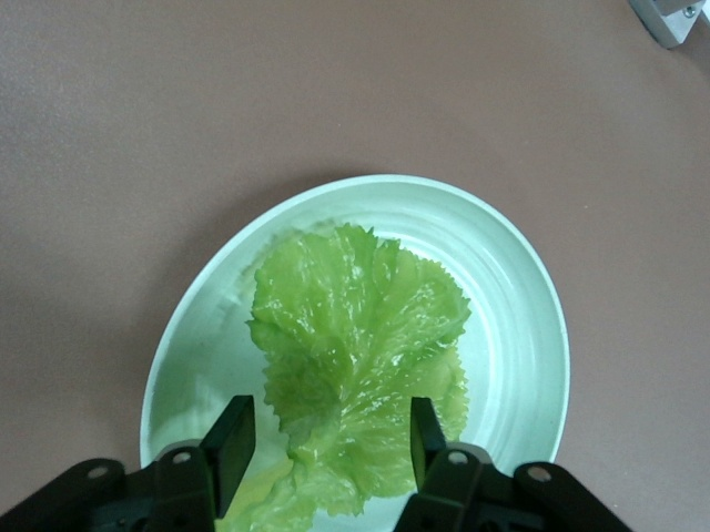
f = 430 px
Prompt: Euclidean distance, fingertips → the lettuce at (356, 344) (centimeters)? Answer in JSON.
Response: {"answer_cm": 3.6}

